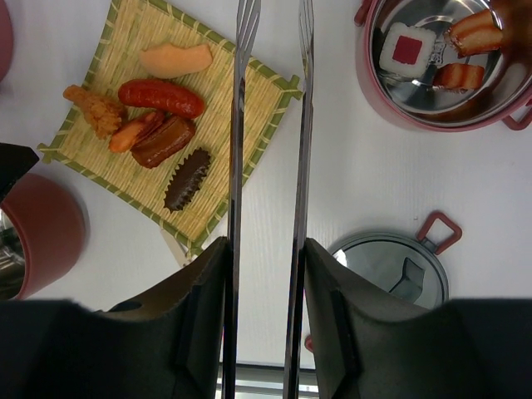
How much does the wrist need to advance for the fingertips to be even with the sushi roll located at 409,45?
About 20.5 cm

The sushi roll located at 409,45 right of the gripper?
Yep

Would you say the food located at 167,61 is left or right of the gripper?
Left

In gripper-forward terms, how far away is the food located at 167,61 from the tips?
About 24.0 cm

